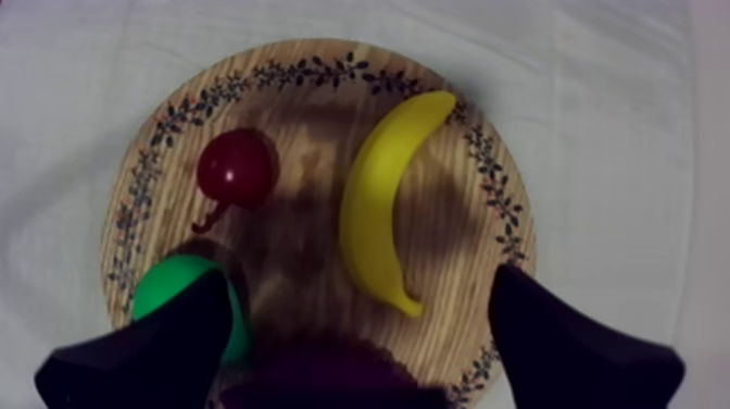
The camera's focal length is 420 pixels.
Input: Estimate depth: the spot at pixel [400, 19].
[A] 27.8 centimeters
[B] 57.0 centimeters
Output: [A] 27.8 centimeters
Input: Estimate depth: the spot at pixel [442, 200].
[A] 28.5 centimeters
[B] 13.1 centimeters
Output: [A] 28.5 centimeters
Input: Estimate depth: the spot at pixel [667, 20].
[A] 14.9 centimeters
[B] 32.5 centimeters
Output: [B] 32.5 centimeters
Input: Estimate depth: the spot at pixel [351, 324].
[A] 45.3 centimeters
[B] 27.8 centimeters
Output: [B] 27.8 centimeters
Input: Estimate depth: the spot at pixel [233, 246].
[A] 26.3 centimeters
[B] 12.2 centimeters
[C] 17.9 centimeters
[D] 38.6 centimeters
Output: [A] 26.3 centimeters
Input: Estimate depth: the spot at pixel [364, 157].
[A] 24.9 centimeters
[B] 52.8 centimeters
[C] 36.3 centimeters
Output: [A] 24.9 centimeters
